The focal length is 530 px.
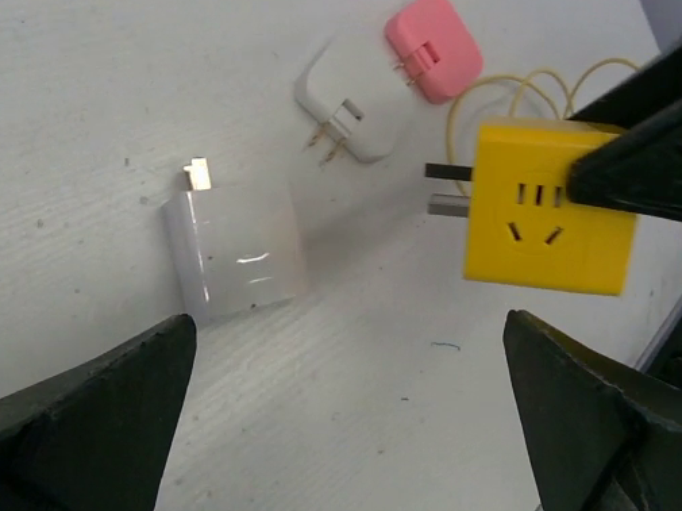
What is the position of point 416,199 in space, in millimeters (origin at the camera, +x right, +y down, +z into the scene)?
(48, -35, 329)

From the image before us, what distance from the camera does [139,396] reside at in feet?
0.381

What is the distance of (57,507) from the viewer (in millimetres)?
88

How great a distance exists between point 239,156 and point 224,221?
52 millimetres

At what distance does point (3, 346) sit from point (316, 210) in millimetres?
153

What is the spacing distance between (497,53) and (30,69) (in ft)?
1.015

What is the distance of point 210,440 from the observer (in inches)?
9.73

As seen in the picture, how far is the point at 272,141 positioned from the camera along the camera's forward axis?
0.282m

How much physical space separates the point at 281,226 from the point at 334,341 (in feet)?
0.246

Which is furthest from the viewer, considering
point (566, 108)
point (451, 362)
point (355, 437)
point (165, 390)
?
point (566, 108)

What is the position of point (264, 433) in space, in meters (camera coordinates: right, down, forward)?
(-0.037, 0.085, 0.260)

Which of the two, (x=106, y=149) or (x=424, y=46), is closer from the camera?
(x=106, y=149)

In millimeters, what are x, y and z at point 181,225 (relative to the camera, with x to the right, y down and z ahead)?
(-68, -13, 232)

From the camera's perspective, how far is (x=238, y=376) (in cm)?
25.7

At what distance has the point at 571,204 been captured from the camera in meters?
0.174

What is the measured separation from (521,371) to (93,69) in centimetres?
22.1

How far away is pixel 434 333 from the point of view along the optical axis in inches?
12.71

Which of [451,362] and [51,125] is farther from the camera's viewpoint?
[451,362]

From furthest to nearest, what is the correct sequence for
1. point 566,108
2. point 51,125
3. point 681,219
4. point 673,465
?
point 566,108 → point 51,125 → point 681,219 → point 673,465

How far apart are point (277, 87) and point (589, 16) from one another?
0.351 m

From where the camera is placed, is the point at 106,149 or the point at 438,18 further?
the point at 438,18

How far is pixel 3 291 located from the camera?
214mm

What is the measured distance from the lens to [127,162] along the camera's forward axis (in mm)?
243
